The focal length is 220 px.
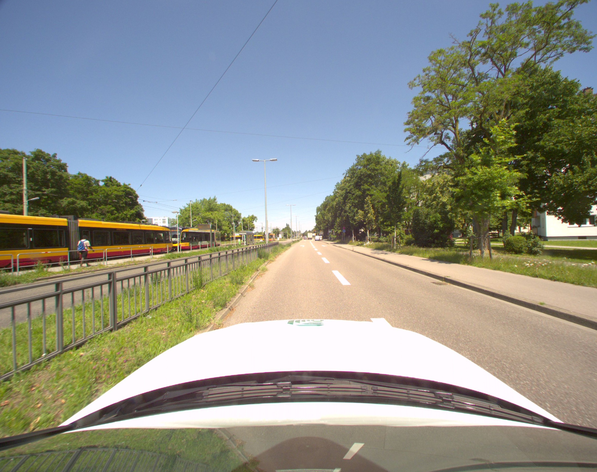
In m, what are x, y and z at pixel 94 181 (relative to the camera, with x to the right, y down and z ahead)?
(-41.65, -10.42, 44.73)

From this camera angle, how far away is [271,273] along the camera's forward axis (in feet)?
30.8

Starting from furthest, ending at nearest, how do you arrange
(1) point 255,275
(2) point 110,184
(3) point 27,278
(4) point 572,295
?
1. (2) point 110,184
2. (3) point 27,278
3. (1) point 255,275
4. (4) point 572,295

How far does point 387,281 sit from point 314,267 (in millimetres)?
4258

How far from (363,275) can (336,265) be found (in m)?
3.12

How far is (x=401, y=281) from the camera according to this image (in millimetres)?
7478

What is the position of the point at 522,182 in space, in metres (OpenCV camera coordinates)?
(15.57, -3.63, 15.83)

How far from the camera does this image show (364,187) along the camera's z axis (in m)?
37.0

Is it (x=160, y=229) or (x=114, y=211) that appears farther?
(x=114, y=211)

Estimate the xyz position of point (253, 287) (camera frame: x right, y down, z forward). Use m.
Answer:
(-1.48, 1.58, 6.73)

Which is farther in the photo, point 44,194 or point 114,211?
point 114,211

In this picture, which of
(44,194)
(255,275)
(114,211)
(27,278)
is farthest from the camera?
(114,211)

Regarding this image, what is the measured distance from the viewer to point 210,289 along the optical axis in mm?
5937

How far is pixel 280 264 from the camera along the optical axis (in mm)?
12349

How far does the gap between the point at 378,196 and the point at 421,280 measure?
29.6 m

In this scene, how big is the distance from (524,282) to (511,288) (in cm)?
106

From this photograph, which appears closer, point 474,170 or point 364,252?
point 474,170

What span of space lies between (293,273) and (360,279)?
111 inches

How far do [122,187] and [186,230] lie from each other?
33.0 metres

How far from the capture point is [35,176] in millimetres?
35334

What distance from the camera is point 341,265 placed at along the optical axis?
38.1 feet

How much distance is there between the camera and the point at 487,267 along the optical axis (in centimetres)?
890

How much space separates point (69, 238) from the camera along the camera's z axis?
16.5 meters
